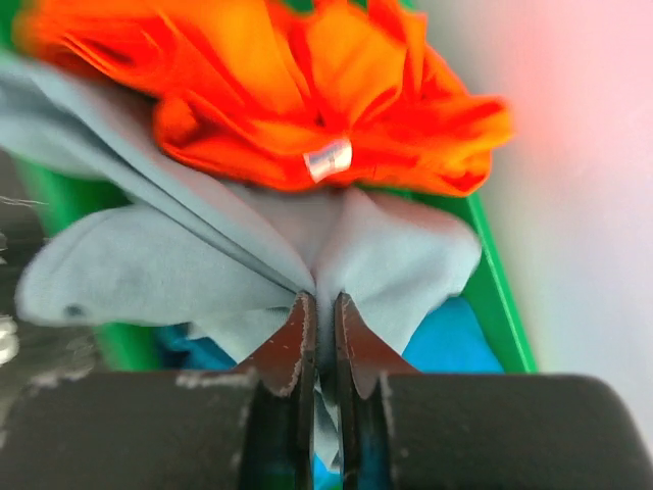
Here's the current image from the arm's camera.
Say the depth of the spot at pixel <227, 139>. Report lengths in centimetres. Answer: That's 19.1 cm.
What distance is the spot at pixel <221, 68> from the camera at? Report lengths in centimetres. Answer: Maybe 19.4 cm.
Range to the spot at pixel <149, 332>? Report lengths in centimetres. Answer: Looks like 21.4 cm.
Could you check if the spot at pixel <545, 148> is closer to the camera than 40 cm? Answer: Yes.
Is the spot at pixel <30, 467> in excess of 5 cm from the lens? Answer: No.
